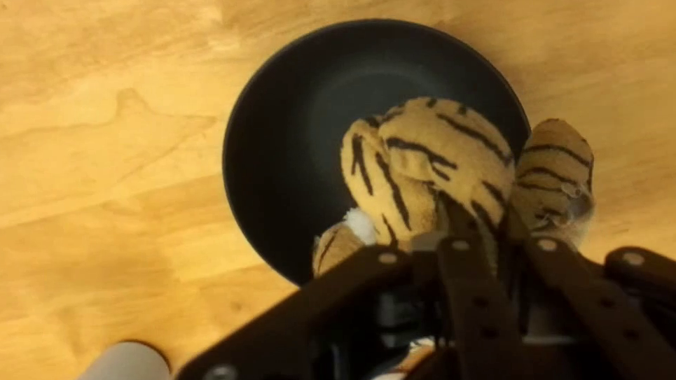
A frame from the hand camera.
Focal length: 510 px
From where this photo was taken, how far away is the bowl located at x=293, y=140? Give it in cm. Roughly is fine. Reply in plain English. From the lens, the bowl located at x=293, y=140 is about 33cm away.
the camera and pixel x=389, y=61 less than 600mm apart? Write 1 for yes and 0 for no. 1
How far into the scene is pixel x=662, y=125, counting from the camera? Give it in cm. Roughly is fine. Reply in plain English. The camera sees pixel x=662, y=125 at a depth of 31cm.
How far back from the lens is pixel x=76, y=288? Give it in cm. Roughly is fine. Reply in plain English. The range from the camera to pixel x=76, y=288 is 42cm.
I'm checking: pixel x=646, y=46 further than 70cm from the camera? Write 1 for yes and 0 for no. 0
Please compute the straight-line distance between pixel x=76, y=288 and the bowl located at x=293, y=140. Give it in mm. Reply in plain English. Pixel x=76, y=288 and the bowl located at x=293, y=140 are 221mm apart.
